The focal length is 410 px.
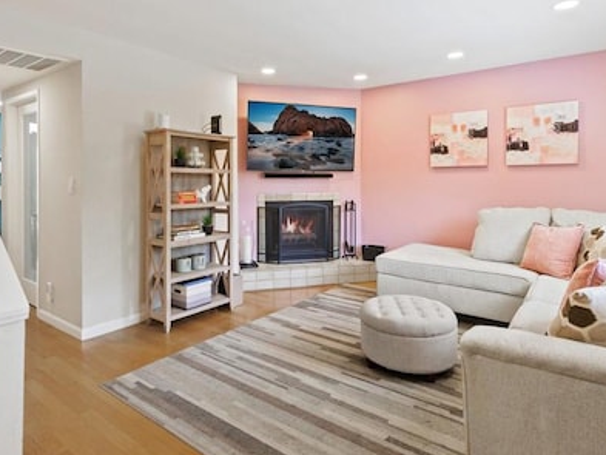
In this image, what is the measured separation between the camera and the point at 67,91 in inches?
124

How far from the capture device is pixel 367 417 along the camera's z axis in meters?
2.25

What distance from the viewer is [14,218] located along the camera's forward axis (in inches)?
161

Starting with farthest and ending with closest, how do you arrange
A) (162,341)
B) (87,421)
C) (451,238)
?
(451,238)
(162,341)
(87,421)

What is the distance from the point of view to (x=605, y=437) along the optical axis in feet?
4.51

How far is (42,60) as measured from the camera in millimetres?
2974

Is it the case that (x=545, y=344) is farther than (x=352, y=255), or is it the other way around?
(x=352, y=255)

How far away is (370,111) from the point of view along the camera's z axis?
205 inches

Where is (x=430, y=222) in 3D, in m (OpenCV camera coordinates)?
(1.49, -0.07, 4.91)

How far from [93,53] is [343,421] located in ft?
10.3

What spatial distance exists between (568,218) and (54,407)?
4193 mm

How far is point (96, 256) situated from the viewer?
320 cm

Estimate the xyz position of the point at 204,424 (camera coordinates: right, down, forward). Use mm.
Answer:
(-517, 1010, 2135)

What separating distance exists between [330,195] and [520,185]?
208 cm

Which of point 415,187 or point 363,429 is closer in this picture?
point 363,429

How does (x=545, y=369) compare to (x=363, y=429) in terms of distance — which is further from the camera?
(x=363, y=429)

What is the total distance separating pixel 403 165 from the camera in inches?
198

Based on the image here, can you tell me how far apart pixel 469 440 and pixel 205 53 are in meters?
3.43

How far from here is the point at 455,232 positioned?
15.6 ft

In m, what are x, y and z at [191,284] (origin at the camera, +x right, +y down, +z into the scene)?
(-1.00, 0.50, 3.61)

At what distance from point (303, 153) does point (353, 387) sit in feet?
9.98

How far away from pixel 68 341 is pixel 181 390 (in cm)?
130

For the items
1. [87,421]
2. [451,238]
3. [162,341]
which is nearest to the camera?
[87,421]
